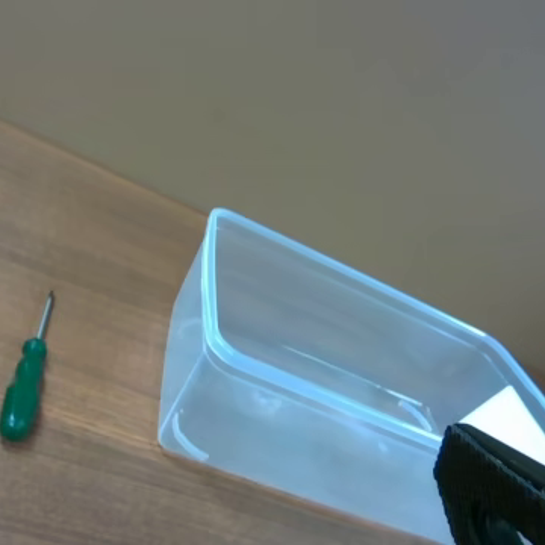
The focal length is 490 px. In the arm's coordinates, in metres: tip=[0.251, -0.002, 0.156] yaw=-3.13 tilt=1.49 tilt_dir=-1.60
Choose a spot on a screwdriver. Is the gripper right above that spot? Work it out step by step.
Screwdriver: at (21, 400)
Spot straight below the gripper: below the picture
Gap right in the picture ~ -0.036 m
Gap up in the picture ~ 0.131 m
Picture right, in the arm's axes = (cos(yaw), sin(yaw)) = (cos(-3.13), sin(-3.13)) = (-1.000, -0.012)
Picture up, in the arm's axes = (-sin(yaw), cos(yaw)) = (0.012, -1.000)
Move = gap right * picture right + gap up * picture up = -0.036 * (-1.000, -0.012) + 0.131 * (0.012, -1.000) = (0.038, -0.131) m
Goal = tip + move = (0.251, -0.002) + (0.038, -0.131) = (0.289, -0.133) m
Length of the move = sqrt(0.038**2 + (-0.131)**2) = 0.136 m
Lined up (within 0.02 m)? 0.136 >= 0.02, so no
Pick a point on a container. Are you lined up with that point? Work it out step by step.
Container: at (324, 373)
Spot straight below the gripper: below the picture
Gap right in the picture ~ 0.196 m
Gap up in the picture ~ 0.270 m
Picture right, in the arm's axes = (cos(yaw), sin(yaw)) = (cos(-3.13), sin(-3.13)) = (-1.000, -0.012)
Picture up, in the arm's axes = (-sin(yaw), cos(yaw)) = (0.012, -1.000)
Move = gap right * picture right + gap up * picture up = 0.196 * (-1.000, -0.012) + 0.270 * (0.012, -1.000) = (-0.193, -0.272) m
Goal = tip + move = (0.251, -0.002) + (-0.193, -0.272) = (0.058, -0.274) m
Length of the move = sqrt((-0.193)**2 + (-0.272)**2) = 0.334 m
Lined up (within 0.02 m)? 0.334 >= 0.02, so no
